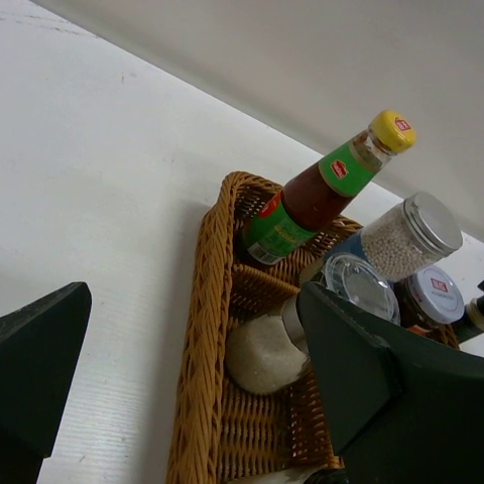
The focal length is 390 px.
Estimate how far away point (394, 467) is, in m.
0.08
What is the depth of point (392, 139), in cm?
27.4
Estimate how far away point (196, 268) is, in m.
0.37
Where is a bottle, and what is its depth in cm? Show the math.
Position in the image: (317, 196)
Endpoints: (305, 169), (343, 209)
Span in the image = √((343 - 305)² + (209 - 169)²) = 55 px
Physical span ≈ 4.5 cm
Depth = focal length × physical span / span in the image = 390 × 4.5 / 55 = 31.9 cm
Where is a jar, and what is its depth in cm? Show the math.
Position in the image: (417, 232)
Endpoints: (380, 218), (415, 271)
Span in the image = √((415 - 380)² + (271 - 218)²) = 64 px
Physical span ≈ 5.4 cm
Depth = focal length × physical span / span in the image = 390 × 5.4 / 64 = 32.9 cm
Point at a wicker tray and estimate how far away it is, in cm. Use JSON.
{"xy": [231, 434], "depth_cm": 29.7}
